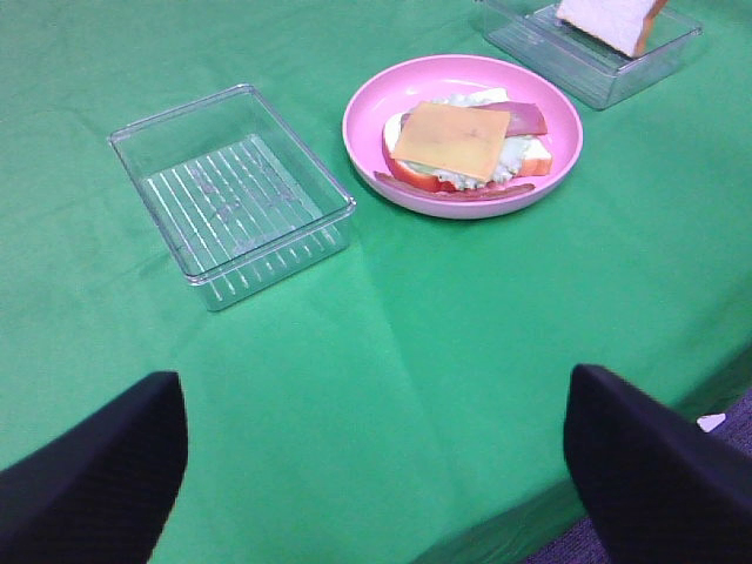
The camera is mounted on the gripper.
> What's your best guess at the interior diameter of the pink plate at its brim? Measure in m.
roughly 0.20 metres
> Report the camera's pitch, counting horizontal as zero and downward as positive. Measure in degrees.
roughly 53°
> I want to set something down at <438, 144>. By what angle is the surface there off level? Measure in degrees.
roughly 4°
